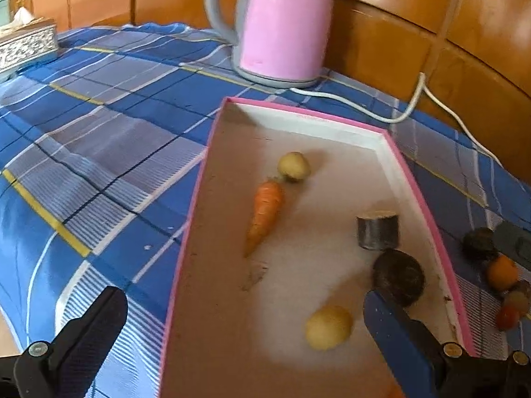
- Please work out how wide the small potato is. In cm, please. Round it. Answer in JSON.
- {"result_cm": 3}
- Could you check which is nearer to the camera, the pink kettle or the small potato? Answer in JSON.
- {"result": "small potato"}
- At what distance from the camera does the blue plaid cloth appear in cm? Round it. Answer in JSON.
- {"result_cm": 23}
